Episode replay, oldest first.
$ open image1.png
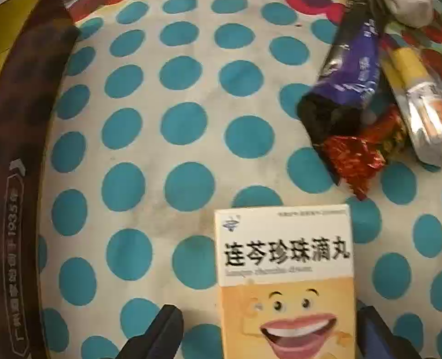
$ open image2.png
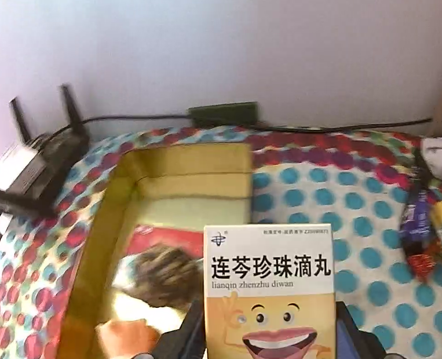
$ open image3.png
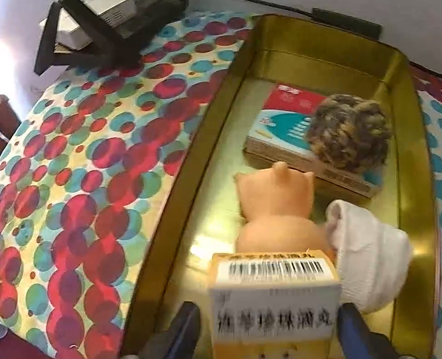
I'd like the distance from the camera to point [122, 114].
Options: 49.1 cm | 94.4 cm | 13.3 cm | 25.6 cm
25.6 cm

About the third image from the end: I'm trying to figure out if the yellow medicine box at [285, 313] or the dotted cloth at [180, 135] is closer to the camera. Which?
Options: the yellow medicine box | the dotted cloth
the yellow medicine box

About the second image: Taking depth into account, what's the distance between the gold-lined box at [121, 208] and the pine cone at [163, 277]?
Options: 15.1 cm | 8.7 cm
15.1 cm

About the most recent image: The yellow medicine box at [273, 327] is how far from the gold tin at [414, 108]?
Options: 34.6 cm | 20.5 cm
20.5 cm

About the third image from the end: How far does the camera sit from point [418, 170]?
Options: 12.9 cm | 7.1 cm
12.9 cm

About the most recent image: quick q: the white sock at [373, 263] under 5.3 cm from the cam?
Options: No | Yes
No

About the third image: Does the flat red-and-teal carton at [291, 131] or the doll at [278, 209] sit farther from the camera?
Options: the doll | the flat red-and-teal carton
the flat red-and-teal carton

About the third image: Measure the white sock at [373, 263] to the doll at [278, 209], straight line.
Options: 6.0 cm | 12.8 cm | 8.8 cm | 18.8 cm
6.0 cm

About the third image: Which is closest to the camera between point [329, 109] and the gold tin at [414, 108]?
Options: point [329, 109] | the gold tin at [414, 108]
point [329, 109]

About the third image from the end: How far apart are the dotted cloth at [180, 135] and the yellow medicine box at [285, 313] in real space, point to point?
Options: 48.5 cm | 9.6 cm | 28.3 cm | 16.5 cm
9.6 cm

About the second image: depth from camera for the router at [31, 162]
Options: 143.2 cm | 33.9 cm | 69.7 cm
33.9 cm

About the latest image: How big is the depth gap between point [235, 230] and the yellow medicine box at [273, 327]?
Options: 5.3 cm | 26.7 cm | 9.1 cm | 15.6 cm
9.1 cm

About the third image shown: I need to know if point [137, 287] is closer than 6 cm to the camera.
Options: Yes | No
No

